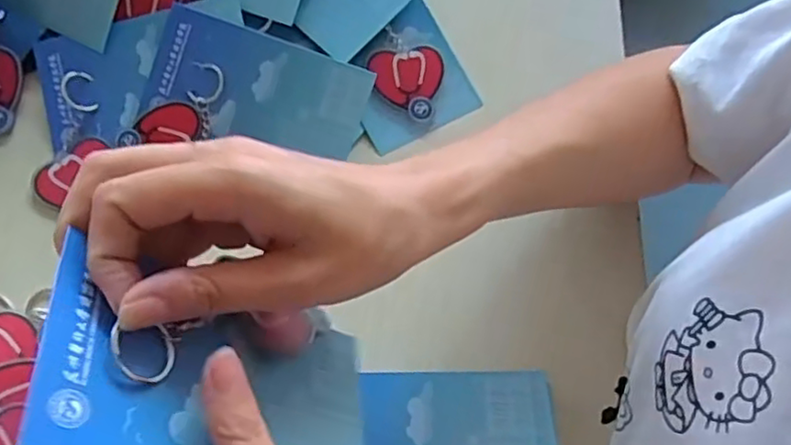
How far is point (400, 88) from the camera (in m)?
0.426
